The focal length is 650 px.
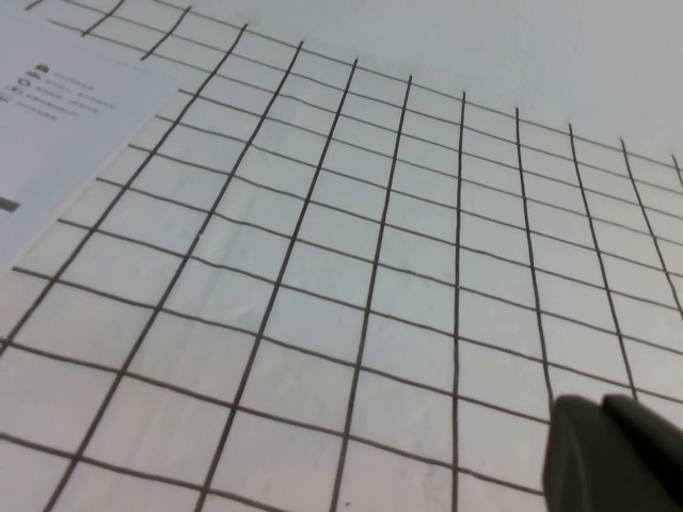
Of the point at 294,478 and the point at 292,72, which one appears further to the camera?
the point at 292,72

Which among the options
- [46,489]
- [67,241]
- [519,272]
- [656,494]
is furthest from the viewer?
[519,272]

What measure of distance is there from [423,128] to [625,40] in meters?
0.203

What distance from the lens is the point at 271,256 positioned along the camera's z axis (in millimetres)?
356

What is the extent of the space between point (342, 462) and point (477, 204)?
24.2cm

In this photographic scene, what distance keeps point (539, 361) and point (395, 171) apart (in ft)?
0.562

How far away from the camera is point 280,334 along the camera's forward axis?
1.040 ft

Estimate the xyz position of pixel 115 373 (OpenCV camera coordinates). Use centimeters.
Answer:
(-9.5, 4.4, 27.6)

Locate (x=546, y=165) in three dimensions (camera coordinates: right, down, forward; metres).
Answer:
(0.169, -0.085, 0.529)

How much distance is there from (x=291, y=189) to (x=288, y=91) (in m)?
0.125

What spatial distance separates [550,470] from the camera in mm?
116

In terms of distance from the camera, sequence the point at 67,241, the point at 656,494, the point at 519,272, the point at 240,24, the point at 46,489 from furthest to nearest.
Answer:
the point at 240,24
the point at 519,272
the point at 67,241
the point at 46,489
the point at 656,494

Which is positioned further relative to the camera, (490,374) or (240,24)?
(240,24)

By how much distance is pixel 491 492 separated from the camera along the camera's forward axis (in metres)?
0.287

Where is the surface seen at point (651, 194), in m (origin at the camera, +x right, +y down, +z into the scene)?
(0.260, -0.063, 0.545)

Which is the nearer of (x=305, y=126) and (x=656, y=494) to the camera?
(x=656, y=494)

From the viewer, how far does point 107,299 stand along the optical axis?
0.994 feet

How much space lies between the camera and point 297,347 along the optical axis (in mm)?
315

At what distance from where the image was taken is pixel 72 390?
26.4 centimetres

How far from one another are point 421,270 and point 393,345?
6.7 cm

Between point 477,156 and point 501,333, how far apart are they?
7.52 inches

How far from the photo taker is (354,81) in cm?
54.0

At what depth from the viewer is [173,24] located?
519 mm
